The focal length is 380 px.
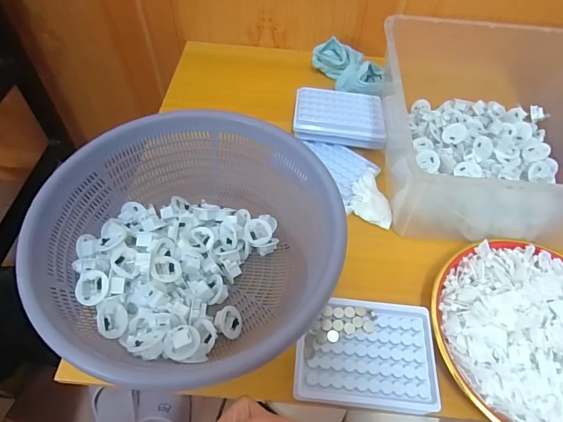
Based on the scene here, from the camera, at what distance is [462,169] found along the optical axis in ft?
1.633

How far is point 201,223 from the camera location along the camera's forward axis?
0.455 meters

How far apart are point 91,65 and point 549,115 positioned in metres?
0.844

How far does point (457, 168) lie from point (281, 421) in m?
0.391

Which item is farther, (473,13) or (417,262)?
(473,13)

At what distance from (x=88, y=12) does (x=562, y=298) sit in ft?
2.764

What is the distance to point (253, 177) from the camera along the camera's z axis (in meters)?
0.468

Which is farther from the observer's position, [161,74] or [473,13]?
[161,74]

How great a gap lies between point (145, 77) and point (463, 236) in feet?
2.199

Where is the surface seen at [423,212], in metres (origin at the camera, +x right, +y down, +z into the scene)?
(0.179, 0.002, 0.478)

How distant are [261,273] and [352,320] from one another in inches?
4.66

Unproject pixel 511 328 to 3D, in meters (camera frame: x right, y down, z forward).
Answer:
(0.234, 0.119, 0.385)

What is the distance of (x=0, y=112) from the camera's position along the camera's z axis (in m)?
0.998

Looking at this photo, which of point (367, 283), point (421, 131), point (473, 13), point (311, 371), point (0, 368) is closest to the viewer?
point (311, 371)

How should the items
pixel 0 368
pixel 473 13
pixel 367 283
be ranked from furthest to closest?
pixel 0 368
pixel 473 13
pixel 367 283

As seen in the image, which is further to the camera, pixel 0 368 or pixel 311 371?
pixel 0 368

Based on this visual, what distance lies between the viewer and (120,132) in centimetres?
40.5

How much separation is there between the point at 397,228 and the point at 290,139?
18.6 centimetres

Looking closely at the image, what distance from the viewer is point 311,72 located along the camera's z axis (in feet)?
2.178

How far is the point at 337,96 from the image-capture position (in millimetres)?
568

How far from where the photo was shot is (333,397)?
34.6 cm

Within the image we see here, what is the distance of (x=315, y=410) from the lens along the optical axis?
0.399 metres

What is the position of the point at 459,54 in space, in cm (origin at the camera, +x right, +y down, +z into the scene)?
(31.0, -27.3, 65.9)
